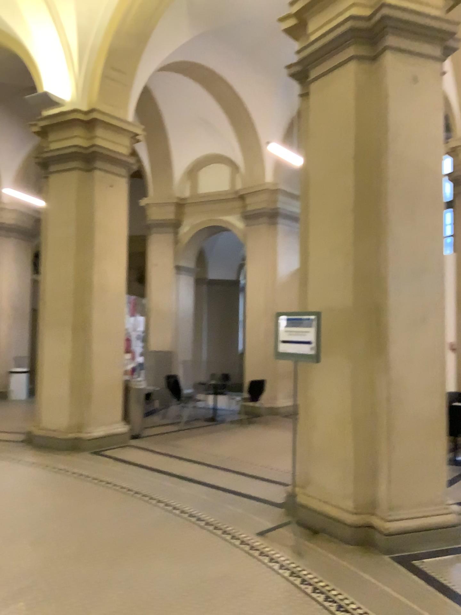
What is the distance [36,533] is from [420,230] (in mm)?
3915

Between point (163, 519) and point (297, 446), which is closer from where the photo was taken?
point (163, 519)

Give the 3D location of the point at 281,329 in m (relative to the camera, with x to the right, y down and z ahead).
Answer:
(0.41, 0.19, 4.23)

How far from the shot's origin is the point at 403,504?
13.2ft

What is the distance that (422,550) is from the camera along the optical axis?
151 inches

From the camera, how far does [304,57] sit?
185 inches

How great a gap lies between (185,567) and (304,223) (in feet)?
9.86

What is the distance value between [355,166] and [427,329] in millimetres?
1462

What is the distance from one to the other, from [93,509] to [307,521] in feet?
6.13

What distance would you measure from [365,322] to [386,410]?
0.72 meters

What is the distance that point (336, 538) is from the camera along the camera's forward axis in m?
4.06

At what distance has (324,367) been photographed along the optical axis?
447cm

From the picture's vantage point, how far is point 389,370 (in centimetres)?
406

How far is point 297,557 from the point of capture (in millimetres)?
3730

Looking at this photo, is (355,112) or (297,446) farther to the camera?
(297,446)

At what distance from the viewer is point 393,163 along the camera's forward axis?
414 cm

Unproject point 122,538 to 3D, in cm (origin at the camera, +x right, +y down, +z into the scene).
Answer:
(-84, 180, 399)

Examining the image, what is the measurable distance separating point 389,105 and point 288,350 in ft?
7.03

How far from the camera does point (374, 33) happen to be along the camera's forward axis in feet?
13.9

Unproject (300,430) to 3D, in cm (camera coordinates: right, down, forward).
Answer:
(63, 114, 473)
